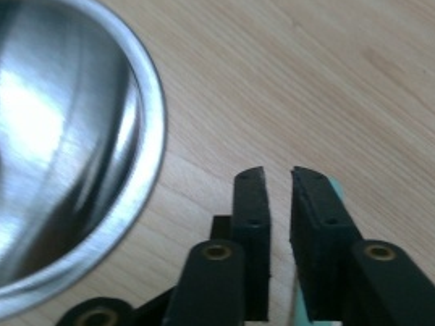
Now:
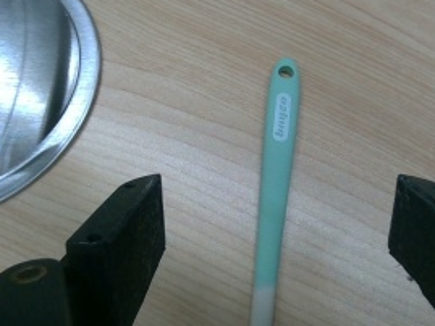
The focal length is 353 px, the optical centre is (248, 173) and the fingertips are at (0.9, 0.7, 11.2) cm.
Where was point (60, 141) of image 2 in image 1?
[87, 256]
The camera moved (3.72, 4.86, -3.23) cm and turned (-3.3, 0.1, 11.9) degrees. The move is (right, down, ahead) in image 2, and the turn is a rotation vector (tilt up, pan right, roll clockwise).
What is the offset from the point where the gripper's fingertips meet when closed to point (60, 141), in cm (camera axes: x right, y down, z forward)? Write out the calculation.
Same point in image 1: (87, 256)
Lens distortion: small
With the camera's turn undone = (87, 256) rotated by (3.3, -0.1, -11.9) degrees = (107, 266)
Shift in y = 266 - 141 = 125 px
Pixels from centre = 266 - 173 = 93 px
Depth = (focal length × move down - pixels from centre × move ahead) / shift = (353 × 4.86 - 93 × (-3.23)) / 125 = (1715.58 - (-300.39)) / 125 = 2015.97 / 125 = 16.1 cm
Right of the camera = (x - centre x) × depth / focal length = (60 - 248) × 16.1 / 353 = -8.6 cm
Down from the camera = (y - centre y) × depth / focal length = (141 - 173) × 16.1 / 353 = -1.5 cm
From the fingertips = (right, down, depth) - fingertips = (-8.6, -1.5, 16.1) - (0.9, 0.7, 11.2) = (-9.5, -2.2, 4.9) cm
Between the fingers? no
